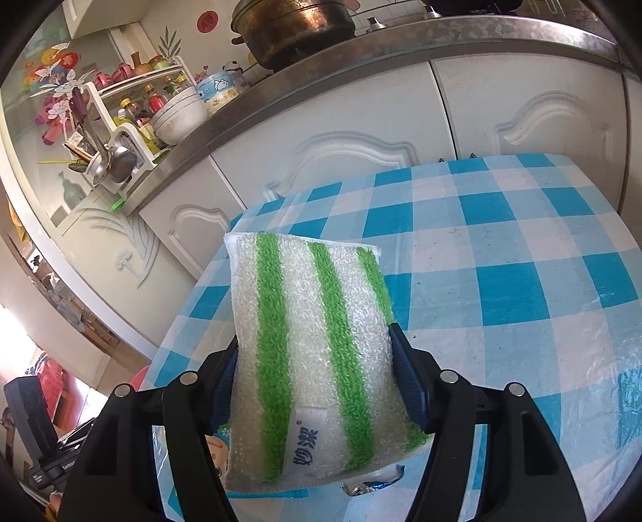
Depth-wise, the spot at [436, 225] exceeds the spot at [517, 290] by 3 inches.
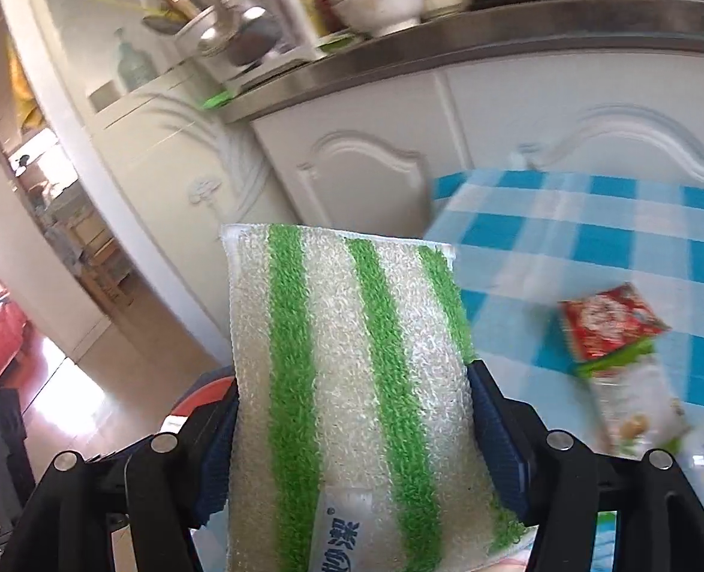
Depth-wise, the spot at [556, 244] exceeds the spot at [278, 458] by 8 inches.
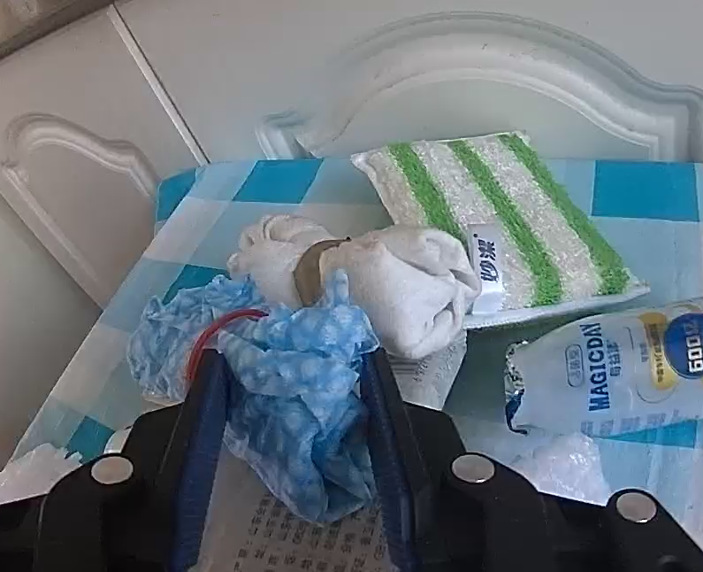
Depth-wise, the spot at [187, 38] exceeds the spot at [621, 470] by 5 inches.
